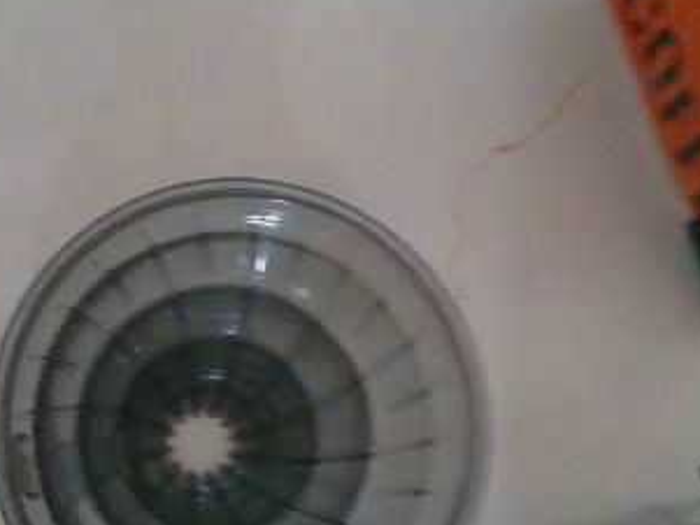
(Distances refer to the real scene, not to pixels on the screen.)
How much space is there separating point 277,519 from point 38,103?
14.5cm

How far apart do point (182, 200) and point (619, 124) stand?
184 mm

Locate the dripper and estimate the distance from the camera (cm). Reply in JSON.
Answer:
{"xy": [240, 433], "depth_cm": 26.1}

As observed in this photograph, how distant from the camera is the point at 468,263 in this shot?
0.30 m

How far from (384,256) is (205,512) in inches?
3.44

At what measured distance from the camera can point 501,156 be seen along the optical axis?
0.31 metres

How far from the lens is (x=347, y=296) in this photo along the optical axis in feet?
0.70

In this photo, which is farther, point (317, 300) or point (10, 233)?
point (10, 233)

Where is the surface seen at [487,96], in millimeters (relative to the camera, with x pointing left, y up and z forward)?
(-44, 53, 316)

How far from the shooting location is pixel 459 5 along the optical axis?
32.2cm

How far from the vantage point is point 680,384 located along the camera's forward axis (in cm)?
31.0

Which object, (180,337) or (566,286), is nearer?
(180,337)

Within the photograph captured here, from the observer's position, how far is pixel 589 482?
0.964 feet

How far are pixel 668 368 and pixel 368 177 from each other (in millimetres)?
116

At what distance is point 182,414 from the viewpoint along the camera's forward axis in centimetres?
25.8

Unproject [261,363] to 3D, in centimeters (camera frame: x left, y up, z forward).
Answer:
(2.3, -2.6, 23.7)

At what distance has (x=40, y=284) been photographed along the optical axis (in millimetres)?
182
